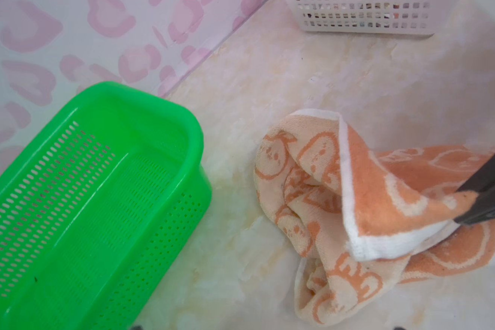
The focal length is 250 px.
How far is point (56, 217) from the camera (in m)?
0.366
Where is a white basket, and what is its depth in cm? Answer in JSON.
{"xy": [397, 3], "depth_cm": 29.2}
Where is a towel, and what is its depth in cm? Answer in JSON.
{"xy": [364, 210], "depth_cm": 12.3}
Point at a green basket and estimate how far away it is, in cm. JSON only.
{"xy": [34, 287], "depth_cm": 35.7}
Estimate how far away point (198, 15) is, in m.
0.450
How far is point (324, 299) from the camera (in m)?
0.203
